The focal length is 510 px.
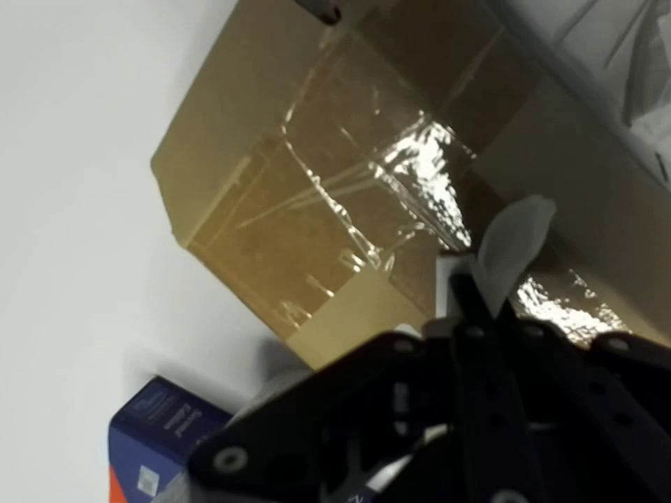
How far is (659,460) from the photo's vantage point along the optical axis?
7.2 centimetres

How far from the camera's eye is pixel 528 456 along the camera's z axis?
75mm

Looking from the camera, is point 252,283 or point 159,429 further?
point 159,429

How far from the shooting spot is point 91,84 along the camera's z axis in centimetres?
25.2

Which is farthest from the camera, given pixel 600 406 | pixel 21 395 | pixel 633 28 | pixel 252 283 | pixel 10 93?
pixel 21 395

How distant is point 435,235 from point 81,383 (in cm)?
32.1

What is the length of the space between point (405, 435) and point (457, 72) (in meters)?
0.101

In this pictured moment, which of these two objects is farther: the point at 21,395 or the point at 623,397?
the point at 21,395

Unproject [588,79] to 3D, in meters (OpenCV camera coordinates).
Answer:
(0.081, -0.055, 0.158)

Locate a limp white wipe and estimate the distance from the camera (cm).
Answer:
[513,244], 15.0 cm

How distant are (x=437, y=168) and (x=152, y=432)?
246 mm

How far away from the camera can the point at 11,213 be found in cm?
32.3

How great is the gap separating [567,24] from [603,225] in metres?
0.066

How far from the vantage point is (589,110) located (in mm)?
159

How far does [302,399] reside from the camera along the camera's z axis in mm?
102

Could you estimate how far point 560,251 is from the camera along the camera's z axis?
15.9 cm

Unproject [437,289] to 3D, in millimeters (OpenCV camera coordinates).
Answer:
(34, 13, 169)

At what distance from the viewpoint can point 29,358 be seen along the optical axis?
15.61 inches
